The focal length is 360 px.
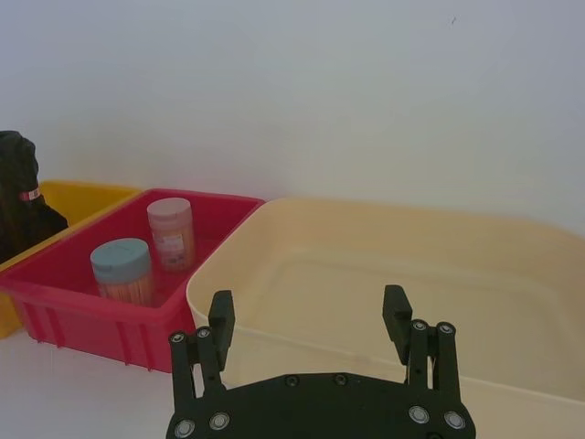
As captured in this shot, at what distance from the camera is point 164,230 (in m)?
0.415

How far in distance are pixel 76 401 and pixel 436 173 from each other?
41.7 cm

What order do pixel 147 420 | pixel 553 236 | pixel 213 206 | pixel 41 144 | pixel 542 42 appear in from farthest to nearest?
pixel 41 144 → pixel 213 206 → pixel 553 236 → pixel 542 42 → pixel 147 420

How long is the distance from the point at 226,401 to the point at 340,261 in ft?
1.217

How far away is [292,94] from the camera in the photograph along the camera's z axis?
1.394 feet

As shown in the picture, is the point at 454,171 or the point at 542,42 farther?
the point at 454,171

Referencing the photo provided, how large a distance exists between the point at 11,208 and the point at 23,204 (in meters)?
0.013

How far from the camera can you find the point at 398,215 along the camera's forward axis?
438 millimetres

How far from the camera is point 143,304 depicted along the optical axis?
1.108 ft

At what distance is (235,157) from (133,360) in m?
0.273

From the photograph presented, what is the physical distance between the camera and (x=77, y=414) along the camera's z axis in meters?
0.283

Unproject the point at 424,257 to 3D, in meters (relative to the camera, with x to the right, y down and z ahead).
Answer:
(0.162, 0.047, 0.445)

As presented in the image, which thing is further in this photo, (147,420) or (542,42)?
(542,42)

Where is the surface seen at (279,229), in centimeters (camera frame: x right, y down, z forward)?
(-1.9, 1.2, 46.5)

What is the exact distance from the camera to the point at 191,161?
0.503m

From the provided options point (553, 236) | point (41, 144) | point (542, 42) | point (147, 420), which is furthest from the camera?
point (41, 144)

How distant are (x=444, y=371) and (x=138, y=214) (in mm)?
449

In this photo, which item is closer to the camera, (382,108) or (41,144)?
(382,108)

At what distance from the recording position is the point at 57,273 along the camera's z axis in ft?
1.213

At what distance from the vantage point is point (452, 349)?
0.452 feet

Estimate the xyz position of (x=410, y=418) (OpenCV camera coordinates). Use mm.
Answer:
(32, 54, 97)

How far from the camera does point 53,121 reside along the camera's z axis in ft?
1.764

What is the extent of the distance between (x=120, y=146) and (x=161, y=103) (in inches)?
4.06
